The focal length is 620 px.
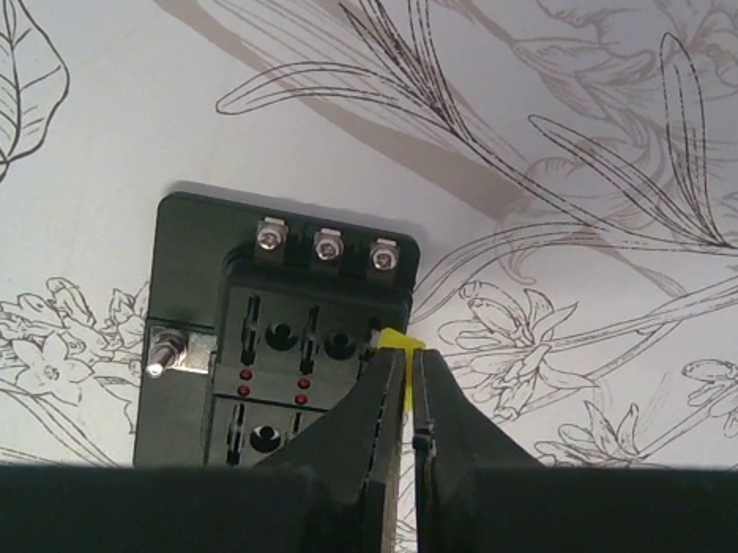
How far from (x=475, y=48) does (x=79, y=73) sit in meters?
0.10

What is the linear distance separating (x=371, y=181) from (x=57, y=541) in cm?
14.4

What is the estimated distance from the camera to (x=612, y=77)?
0.16m

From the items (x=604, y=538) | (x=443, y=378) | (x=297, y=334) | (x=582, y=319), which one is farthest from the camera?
(x=582, y=319)

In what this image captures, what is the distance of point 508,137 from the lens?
0.17 m

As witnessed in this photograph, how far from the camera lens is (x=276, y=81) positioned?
16.3cm

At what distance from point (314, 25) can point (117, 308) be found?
9.4cm

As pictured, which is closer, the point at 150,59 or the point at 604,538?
the point at 604,538

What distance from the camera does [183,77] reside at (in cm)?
16.3

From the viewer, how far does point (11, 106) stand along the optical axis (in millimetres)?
164

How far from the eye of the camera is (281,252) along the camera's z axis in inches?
6.59

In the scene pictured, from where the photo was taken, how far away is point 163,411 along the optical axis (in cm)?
18.4

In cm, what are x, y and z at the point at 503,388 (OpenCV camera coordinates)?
(4.1, 3.4, 18.7)

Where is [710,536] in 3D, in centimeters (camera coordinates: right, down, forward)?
(1.8, 1.4, 3.1)

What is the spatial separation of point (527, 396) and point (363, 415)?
0.335 ft

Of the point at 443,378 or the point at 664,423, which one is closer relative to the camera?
the point at 443,378

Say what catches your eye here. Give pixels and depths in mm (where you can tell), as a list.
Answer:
- black fuse box (256, 344): 161 mm
- small yellow fuse (409, 347)

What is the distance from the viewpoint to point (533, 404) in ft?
0.62
